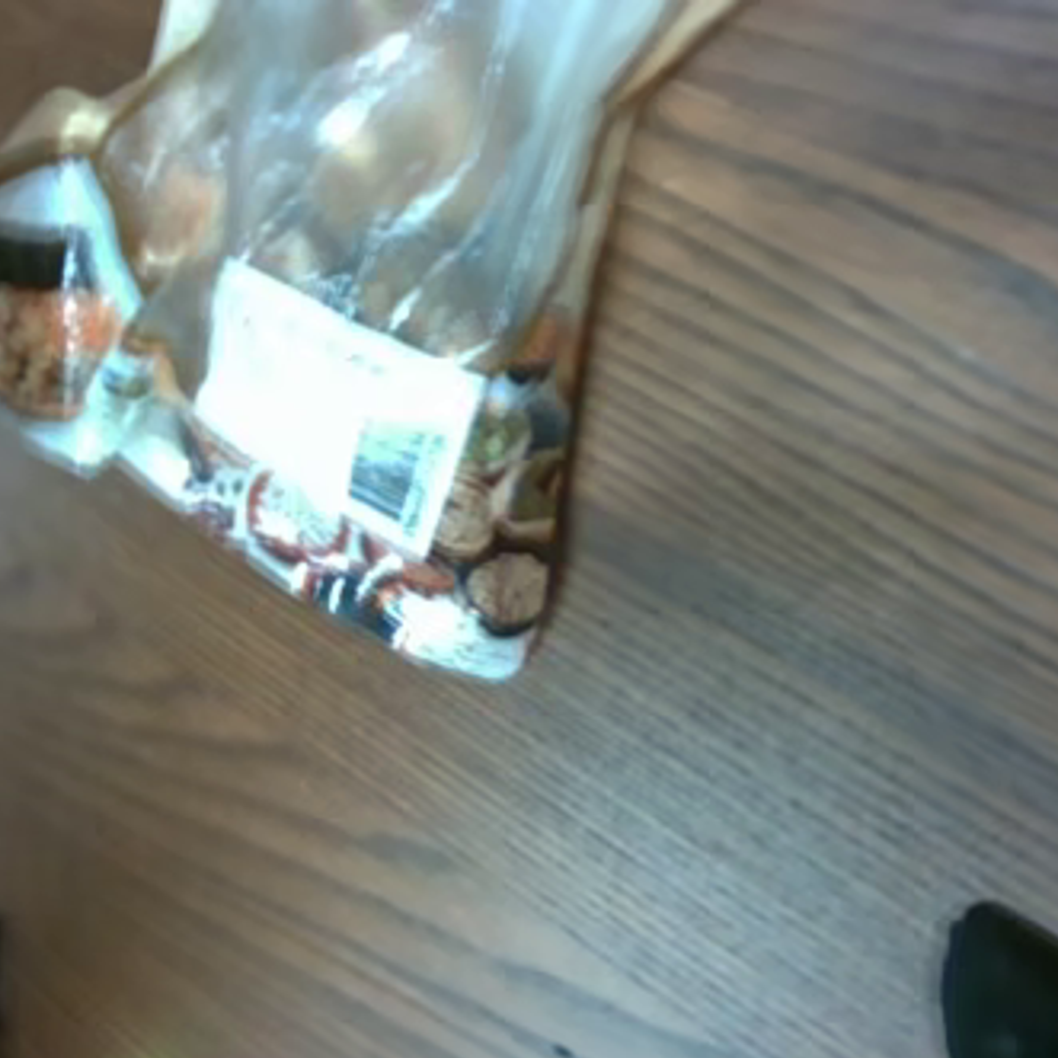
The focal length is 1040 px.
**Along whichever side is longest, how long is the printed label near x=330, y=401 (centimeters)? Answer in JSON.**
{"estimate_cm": 4.7}

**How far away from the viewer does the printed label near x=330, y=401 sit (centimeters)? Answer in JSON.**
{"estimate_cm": 17.3}

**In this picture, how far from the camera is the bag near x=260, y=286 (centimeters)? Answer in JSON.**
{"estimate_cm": 17.1}

